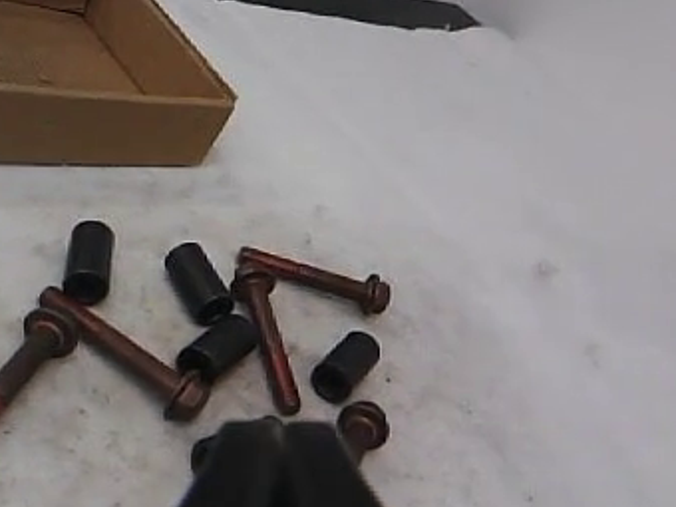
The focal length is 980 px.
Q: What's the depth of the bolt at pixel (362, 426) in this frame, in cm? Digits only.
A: 37.7
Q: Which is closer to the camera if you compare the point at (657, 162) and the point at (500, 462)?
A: point at (500, 462)
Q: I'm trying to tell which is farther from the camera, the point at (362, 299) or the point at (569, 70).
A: point at (569, 70)
